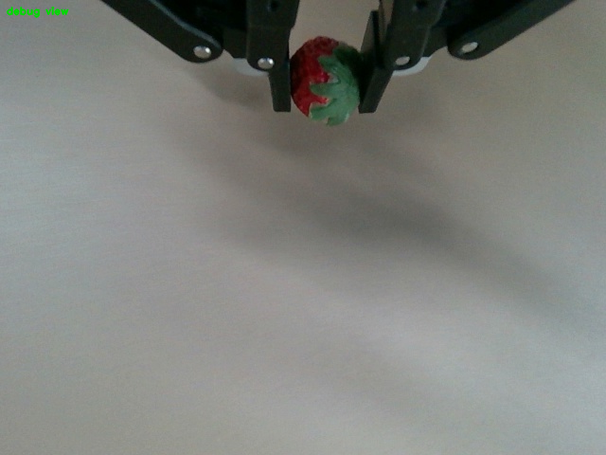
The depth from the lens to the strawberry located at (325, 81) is 5in.
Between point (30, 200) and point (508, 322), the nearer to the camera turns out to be point (30, 200).
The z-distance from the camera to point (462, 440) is 10in.
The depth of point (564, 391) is 11in.
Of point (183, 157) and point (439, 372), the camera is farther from point (439, 372).
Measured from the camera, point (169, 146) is 7in away.
